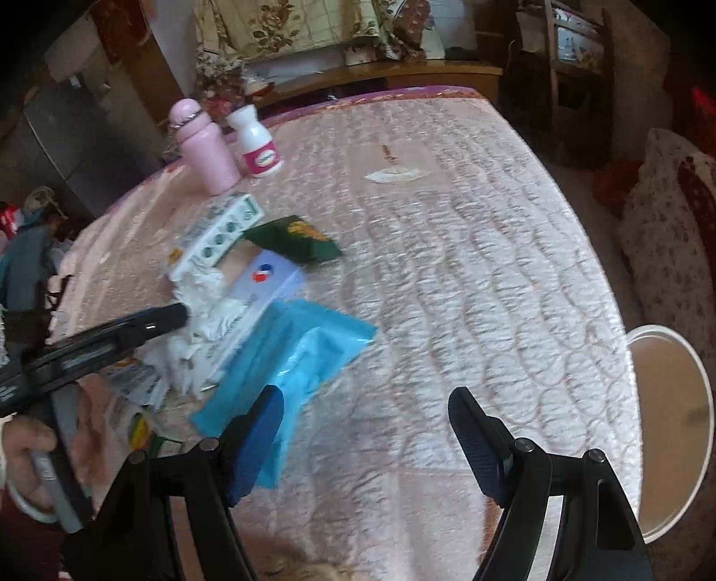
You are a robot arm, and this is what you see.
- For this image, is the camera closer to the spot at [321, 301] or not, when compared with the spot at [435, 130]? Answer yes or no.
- yes
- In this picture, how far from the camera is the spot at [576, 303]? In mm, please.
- approx. 155 mm
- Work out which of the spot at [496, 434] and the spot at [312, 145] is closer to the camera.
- the spot at [496, 434]
